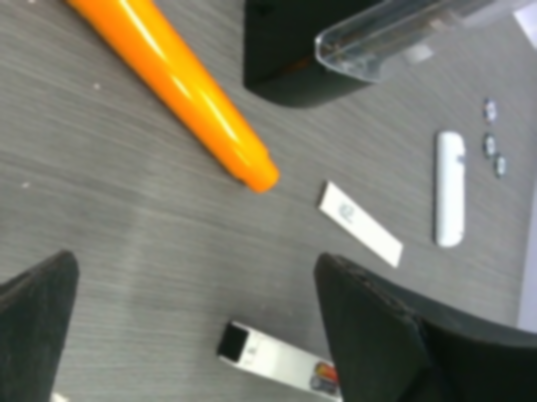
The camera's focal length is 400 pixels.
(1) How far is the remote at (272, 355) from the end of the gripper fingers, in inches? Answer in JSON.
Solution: {"estimate_in": 7.4}
